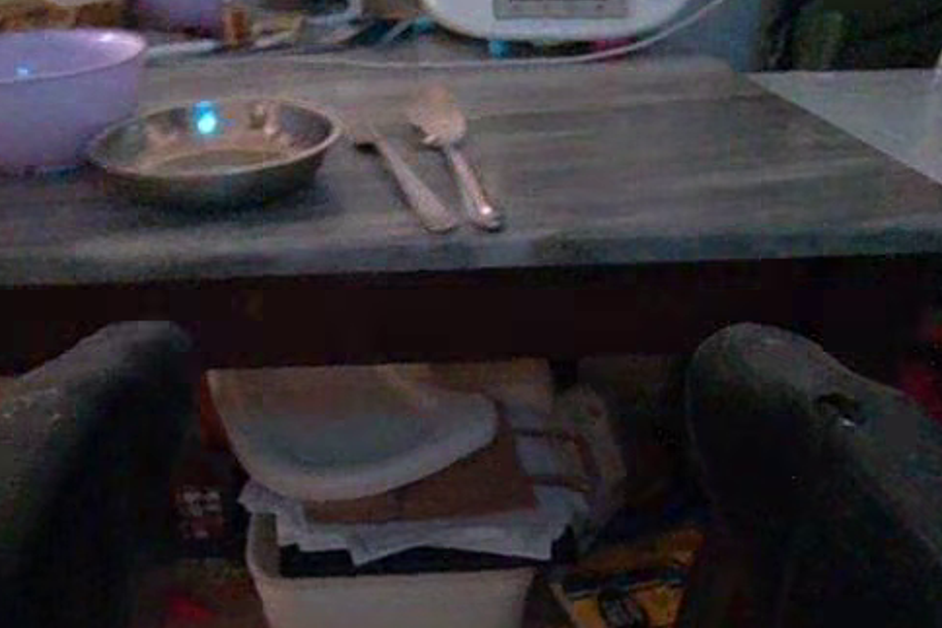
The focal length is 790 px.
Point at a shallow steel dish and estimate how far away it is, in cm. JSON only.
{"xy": [199, 144], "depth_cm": 48.9}
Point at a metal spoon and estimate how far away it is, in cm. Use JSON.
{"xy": [436, 115], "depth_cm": 52.6}
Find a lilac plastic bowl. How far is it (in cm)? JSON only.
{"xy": [18, 102], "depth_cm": 42.7}
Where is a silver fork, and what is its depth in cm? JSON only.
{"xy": [433, 212], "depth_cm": 42.2}
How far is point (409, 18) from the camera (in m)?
0.794
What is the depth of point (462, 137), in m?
0.506
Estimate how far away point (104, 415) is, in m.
0.074
